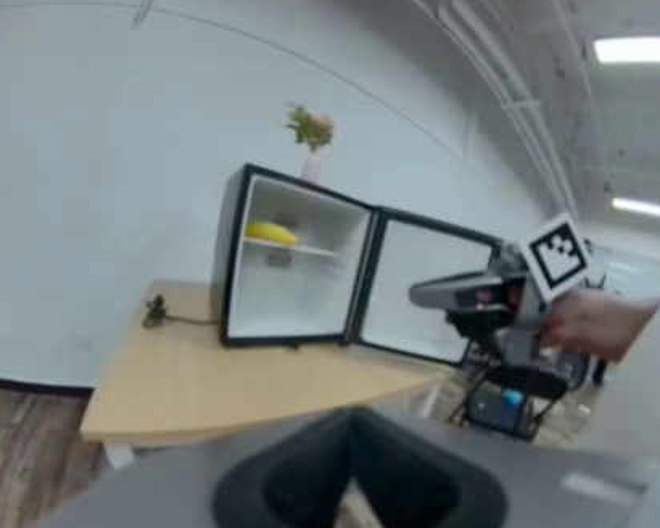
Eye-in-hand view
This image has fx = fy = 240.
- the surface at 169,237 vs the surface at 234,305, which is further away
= surface at 169,237
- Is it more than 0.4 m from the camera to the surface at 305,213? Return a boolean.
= true
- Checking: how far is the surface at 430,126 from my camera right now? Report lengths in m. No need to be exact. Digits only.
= 1.81
